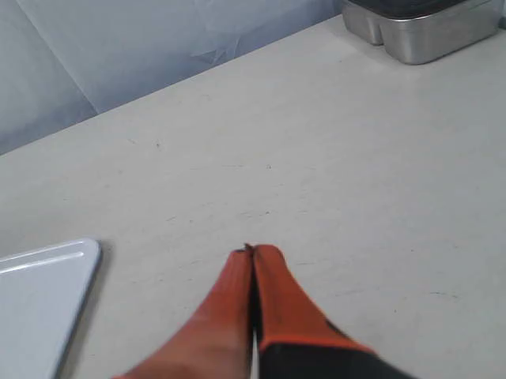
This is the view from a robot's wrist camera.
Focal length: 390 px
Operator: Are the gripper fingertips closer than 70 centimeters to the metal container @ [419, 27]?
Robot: yes
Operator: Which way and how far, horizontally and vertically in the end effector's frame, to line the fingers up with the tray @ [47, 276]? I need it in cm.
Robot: 20.2 to the left, 15.9 down
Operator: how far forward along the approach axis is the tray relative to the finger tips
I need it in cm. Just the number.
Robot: 23.2
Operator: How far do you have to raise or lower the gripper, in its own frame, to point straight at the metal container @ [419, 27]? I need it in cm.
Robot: 7.4 up
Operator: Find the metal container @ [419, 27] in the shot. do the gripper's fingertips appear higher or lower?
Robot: lower
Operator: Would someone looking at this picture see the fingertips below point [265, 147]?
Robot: yes
